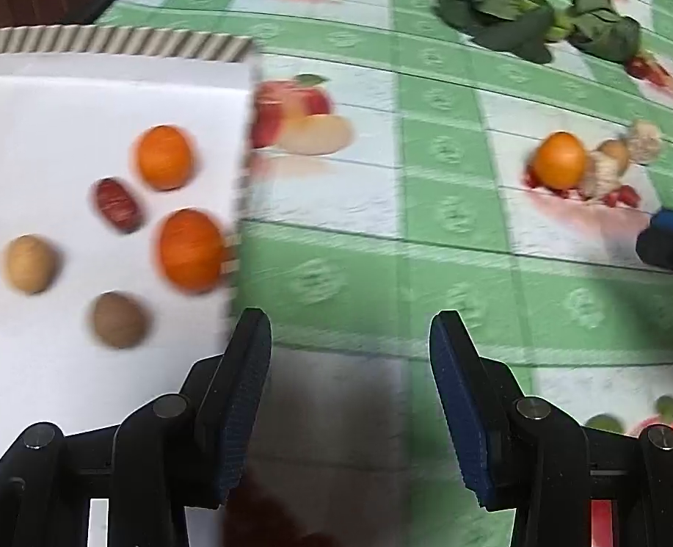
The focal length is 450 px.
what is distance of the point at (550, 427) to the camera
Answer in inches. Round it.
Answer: 3 inches
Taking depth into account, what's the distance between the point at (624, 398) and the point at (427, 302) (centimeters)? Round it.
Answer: 11 centimeters
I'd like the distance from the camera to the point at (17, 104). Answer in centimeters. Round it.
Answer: 21 centimeters
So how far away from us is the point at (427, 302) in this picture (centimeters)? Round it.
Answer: 20 centimeters
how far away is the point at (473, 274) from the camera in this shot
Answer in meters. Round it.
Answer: 0.21 meters
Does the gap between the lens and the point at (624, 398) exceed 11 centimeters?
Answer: Yes
